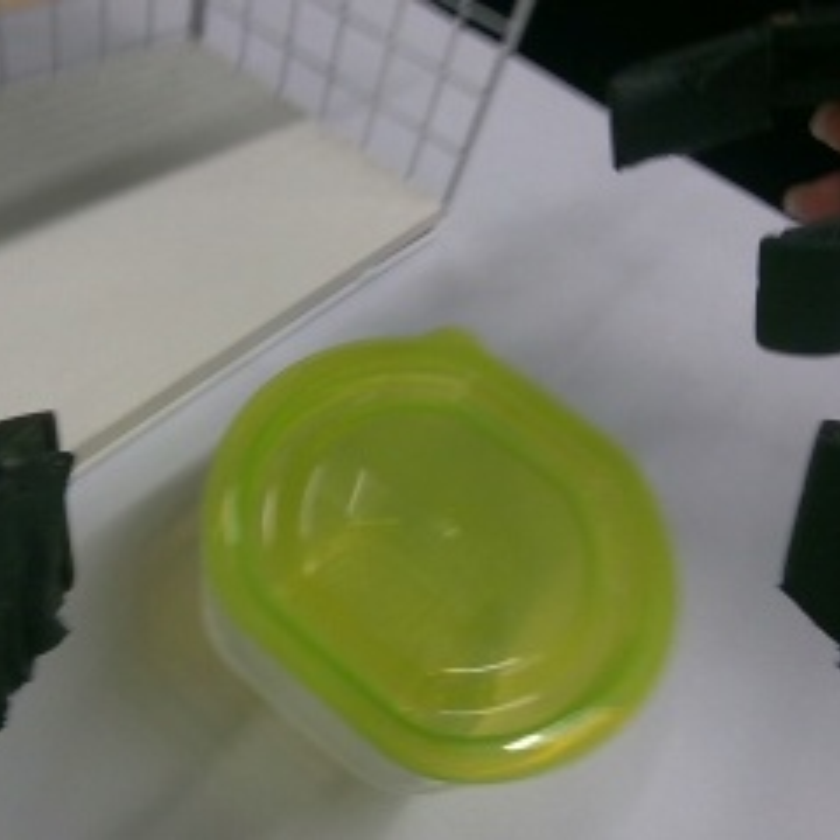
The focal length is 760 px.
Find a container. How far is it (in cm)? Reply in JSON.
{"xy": [439, 554], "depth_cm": 16.3}
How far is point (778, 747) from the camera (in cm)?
22.0
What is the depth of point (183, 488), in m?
0.223
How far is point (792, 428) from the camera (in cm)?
31.5
